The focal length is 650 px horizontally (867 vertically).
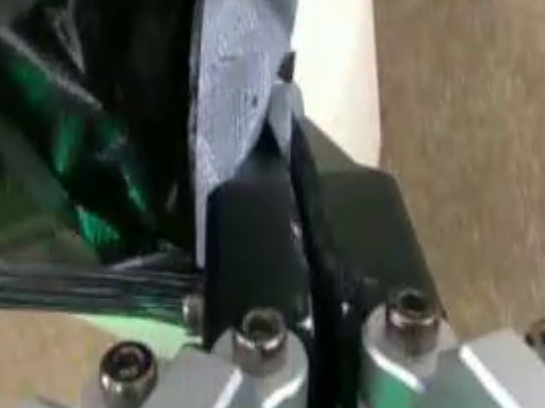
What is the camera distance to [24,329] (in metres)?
0.422

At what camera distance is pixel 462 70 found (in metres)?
0.393

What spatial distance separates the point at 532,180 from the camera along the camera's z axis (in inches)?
14.43

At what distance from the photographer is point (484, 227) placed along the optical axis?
0.366 m

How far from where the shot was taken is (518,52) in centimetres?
38.7

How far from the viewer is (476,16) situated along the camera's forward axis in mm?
400

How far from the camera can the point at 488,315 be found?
35.2cm

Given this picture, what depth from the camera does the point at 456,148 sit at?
15.04 inches
